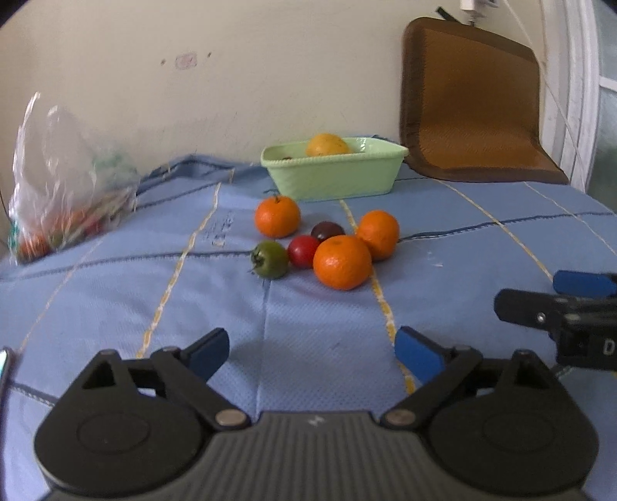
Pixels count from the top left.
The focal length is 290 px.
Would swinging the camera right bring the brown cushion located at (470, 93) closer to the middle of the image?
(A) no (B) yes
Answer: B
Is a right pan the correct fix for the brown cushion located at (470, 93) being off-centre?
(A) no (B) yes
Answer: B
